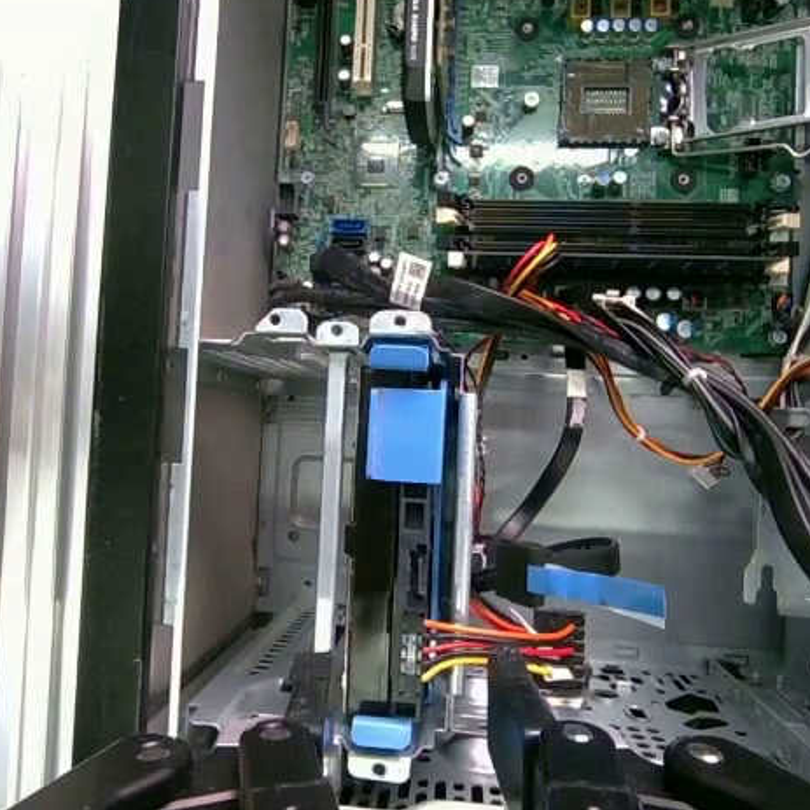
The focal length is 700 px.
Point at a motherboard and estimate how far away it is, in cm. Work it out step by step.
Position in the image: (473, 116)
Endpoints: (281, 147), (795, 166)
Apparent size = √((795 − 281)² + (166 − 147)²) = 514 px
Real size ≈ 24.4 cm
Depth = focal length × real size ÷ apparent size = 700 × 24.4 ÷ 514 = 33.2 cm
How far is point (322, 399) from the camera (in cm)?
35.5
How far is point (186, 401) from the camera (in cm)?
19.2
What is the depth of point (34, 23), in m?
0.390
